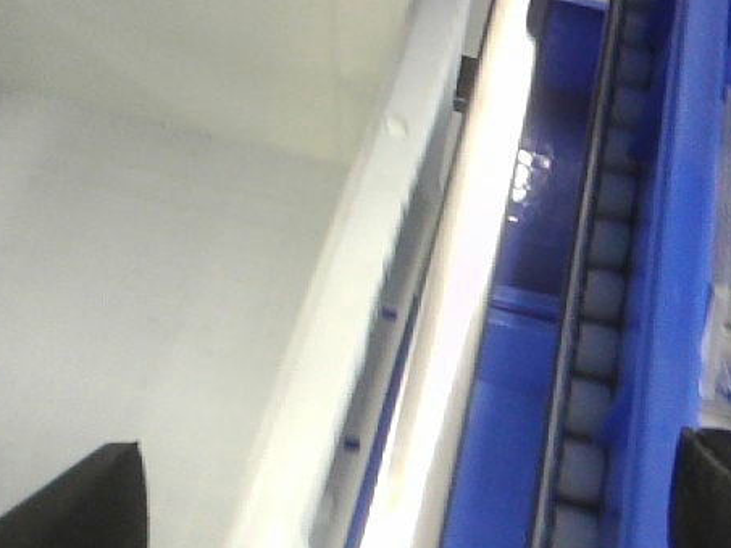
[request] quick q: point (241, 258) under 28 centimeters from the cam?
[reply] no
